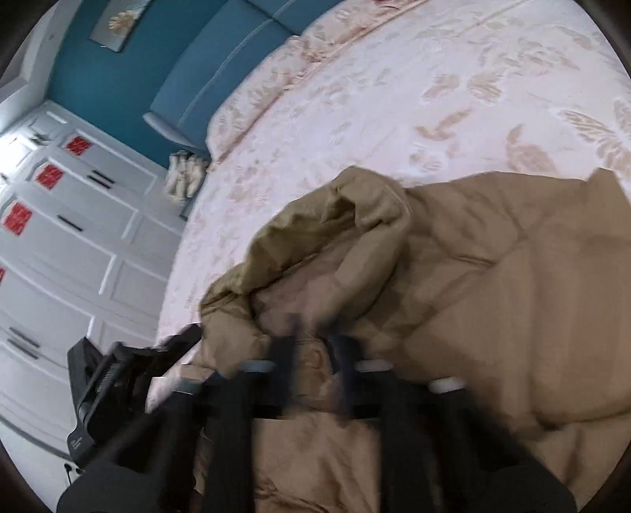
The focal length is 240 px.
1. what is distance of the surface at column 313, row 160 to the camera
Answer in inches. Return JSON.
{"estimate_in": 13.8}
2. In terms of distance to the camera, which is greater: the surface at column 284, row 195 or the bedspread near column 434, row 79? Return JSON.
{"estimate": "surface at column 284, row 195"}
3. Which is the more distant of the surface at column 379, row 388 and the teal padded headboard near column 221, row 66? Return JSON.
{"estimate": "teal padded headboard near column 221, row 66"}
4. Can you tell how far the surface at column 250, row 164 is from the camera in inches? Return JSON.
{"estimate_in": 23.8}
